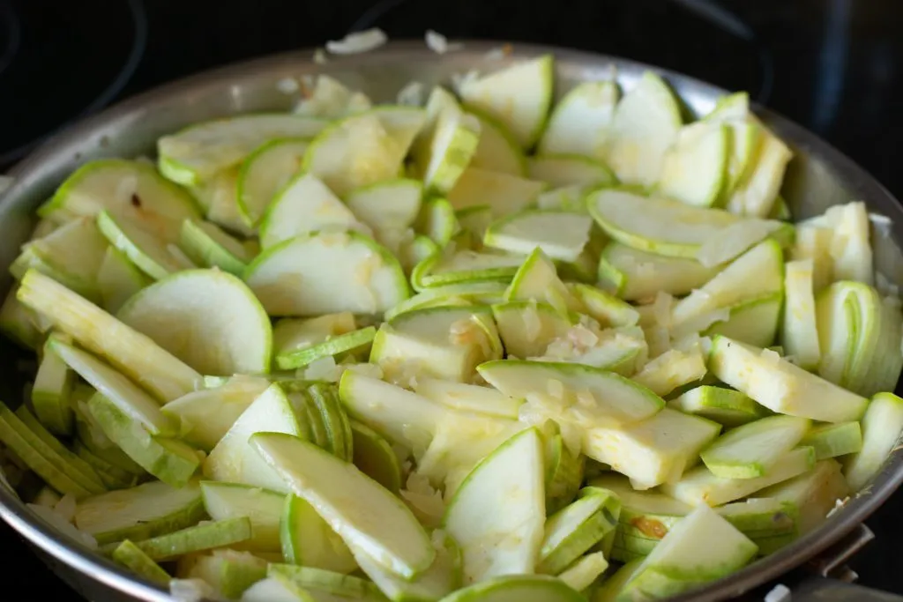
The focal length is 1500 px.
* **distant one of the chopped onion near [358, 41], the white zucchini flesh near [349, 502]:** chopped onion
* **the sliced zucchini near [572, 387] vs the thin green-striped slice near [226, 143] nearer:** sliced zucchini
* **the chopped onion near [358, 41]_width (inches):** 0.3
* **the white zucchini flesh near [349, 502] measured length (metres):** 0.054
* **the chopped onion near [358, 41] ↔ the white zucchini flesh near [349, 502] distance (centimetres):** 21.4
